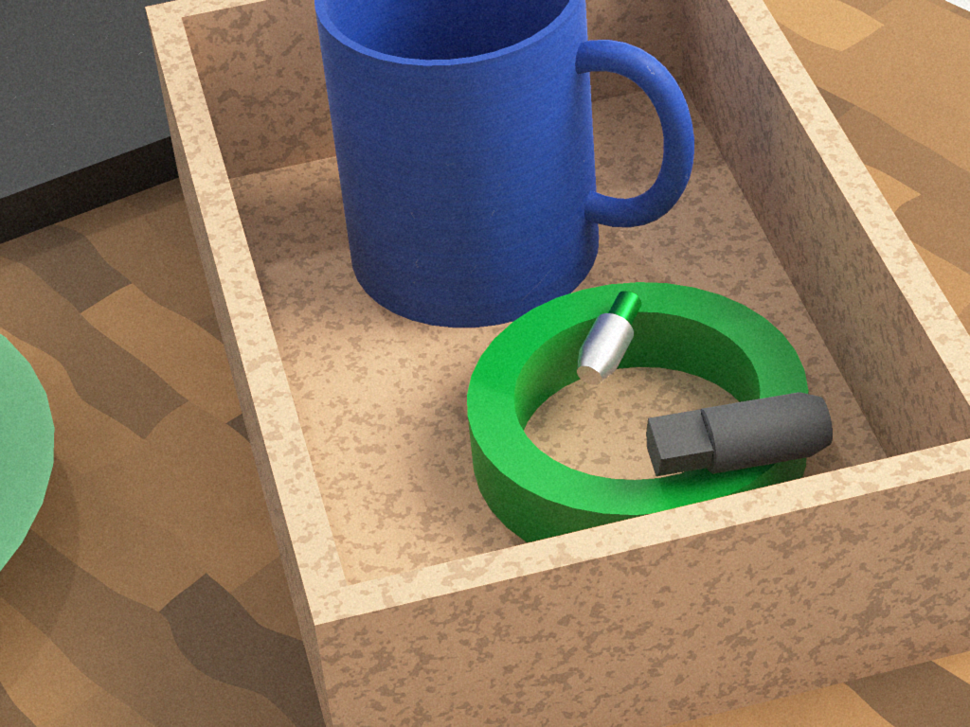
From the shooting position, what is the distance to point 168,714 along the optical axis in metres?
0.724

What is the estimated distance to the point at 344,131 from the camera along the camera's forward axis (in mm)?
806

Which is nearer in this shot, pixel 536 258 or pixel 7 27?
pixel 536 258

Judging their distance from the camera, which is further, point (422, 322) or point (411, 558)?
point (422, 322)

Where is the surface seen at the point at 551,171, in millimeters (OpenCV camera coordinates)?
(22, -62, 806)

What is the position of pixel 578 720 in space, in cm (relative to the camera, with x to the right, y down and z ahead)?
(2.6, 10.0, 69.6)

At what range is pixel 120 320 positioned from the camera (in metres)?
0.857

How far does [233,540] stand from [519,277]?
132 mm

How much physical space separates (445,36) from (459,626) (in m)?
0.269

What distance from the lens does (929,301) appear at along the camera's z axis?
72.0 cm

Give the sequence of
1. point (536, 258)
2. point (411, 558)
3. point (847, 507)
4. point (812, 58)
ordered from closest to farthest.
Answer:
point (847, 507) → point (411, 558) → point (536, 258) → point (812, 58)

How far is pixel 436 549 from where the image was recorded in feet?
2.496

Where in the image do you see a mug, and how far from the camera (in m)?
(480, 150), 0.787 m

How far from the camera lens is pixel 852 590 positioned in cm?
68.9

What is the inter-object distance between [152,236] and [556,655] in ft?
0.929

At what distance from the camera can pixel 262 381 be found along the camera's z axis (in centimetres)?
71.5

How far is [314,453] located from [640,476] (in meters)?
0.105

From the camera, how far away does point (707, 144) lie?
35.44 inches
